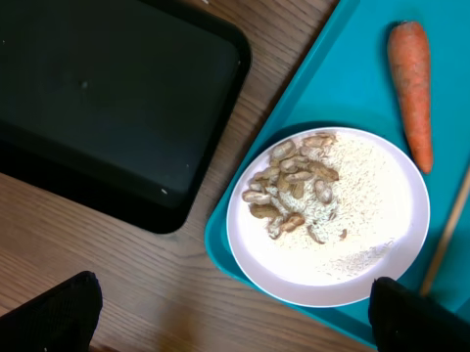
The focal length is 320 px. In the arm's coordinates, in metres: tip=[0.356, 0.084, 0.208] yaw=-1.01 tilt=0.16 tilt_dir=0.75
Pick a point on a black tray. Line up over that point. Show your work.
Black tray: at (79, 93)
Where the gripper would land: (241, 144)
Gap right in the image ≈ -0.147 m
Gap up in the image ≈ 0.045 m
Image right, in the arm's axes = (cos(yaw), sin(yaw)) = (cos(-1.01), sin(-1.01)) = (0.532, -0.847)
Image up, in the arm's axes = (-sin(yaw), cos(yaw)) = (0.847, 0.532)
Move = gap right × image right + gap up × image up = -0.147 × (0.532, -0.847) + 0.045 × (0.847, 0.532) = (-0.040, 0.148) m
New position = tip + move = (0.356, 0.084) + (-0.040, 0.148) = (0.316, 0.232) m
Length of the move = √((-0.040)² + 0.148²) = 0.153 m
Lined up already (within 0.02 m)? 0.153 ≥ 0.02, so no
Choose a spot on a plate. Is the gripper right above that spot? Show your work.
Plate: at (362, 255)
Where the gripper would land: (241, 144)
Gap right in the image ≈ 0.123 m
Gap up in the image ≈ -0.108 m
Image right, in the arm's axes = (cos(yaw), sin(yaw)) = (cos(-1.01), sin(-1.01)) = (0.532, -0.847)
Image up, in the arm's axes = (-sin(yaw), cos(yaw)) = (0.847, 0.532)
Move = gap right × image right + gap up × image up = 0.123 × (0.532, -0.847) + (-0.108) × (0.847, 0.532) = (-0.026, -0.162) m
New position = tip + move = (0.356, 0.084) + (-0.026, -0.162) = (0.330, -0.078) m
Length of the move = √((-0.026)² + (-0.162)²) = 0.164 m
Lined up (within 0.02 m)? 0.164 ≥ 0.02, so no
